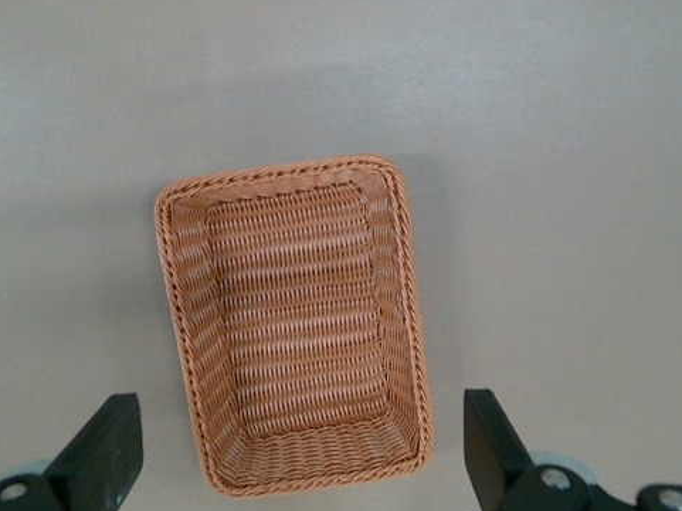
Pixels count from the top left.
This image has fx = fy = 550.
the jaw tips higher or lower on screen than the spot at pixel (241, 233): lower
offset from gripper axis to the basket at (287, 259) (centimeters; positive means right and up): (-4.1, -5.1)
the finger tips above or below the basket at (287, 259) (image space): below
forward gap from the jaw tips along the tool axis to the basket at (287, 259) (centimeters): 42.2
